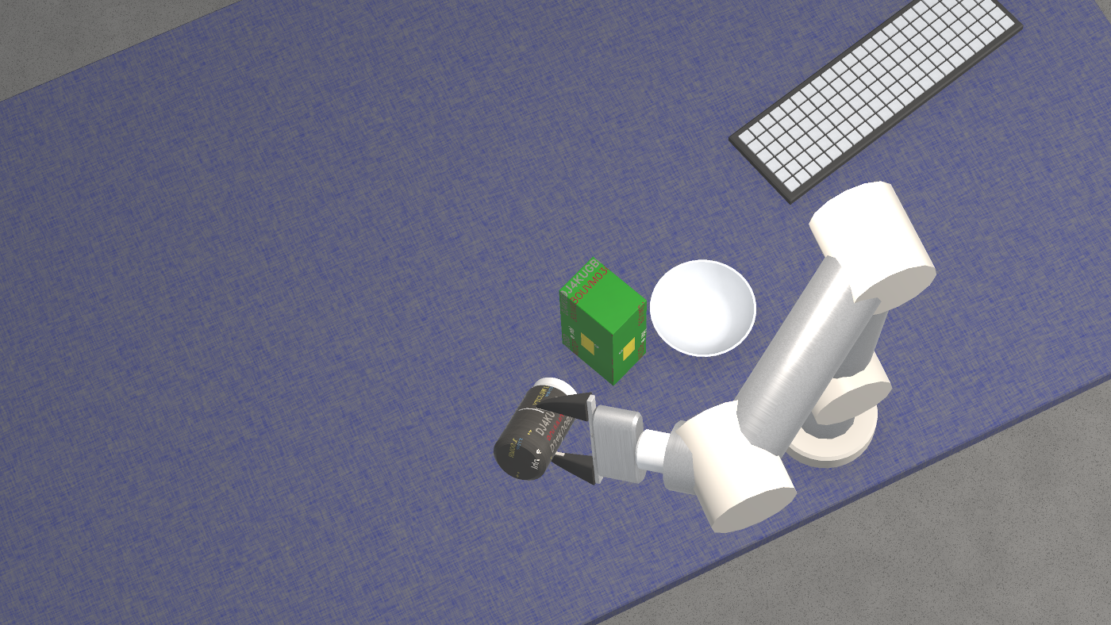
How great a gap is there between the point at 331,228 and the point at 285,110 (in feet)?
0.649

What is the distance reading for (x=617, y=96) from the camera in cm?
334.4

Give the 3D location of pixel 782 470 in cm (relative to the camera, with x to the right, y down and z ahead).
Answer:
(25.1, 17.5, 264.3)

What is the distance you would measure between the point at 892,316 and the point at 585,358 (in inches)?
16.38

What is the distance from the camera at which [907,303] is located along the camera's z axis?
3.203 metres

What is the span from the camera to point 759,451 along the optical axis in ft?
8.651

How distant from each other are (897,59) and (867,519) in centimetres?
81.4

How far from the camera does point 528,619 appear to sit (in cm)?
304.0

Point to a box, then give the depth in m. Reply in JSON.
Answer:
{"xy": [603, 320], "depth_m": 3.017}

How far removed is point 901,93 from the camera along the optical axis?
3317 mm

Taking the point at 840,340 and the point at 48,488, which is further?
the point at 48,488

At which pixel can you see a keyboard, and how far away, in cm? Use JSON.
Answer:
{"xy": [870, 90], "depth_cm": 332.1}

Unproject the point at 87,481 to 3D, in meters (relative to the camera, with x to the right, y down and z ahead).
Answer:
(-0.614, 0.221, 3.133)

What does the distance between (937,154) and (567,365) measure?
0.598 meters

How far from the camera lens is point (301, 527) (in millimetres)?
3098

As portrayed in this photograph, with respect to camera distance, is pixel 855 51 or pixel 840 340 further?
pixel 855 51

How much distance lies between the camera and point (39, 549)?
3096 mm

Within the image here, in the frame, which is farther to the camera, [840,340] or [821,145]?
[821,145]

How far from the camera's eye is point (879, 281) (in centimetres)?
261.3
